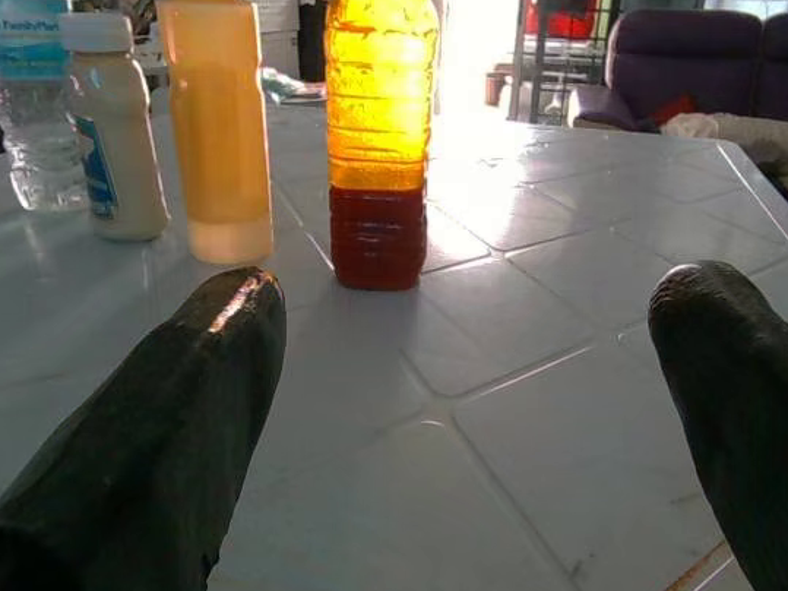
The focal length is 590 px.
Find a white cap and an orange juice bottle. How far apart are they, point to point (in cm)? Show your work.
White cap: pixel (85, 31), depth ≈ 34.2 cm
Orange juice bottle: pixel (380, 41), depth ≈ 29.7 cm
Gap across the image ≈ 17.6 cm
Depth gap = 34.2 − 29.7 = 4.5 cm
Straight-line distance = √(gap across the image² + depth gap²) = √(17.6² + 4.5²) = 18.2 cm
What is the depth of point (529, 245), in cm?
41.2
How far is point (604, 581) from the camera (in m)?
0.17
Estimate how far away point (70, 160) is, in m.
0.43
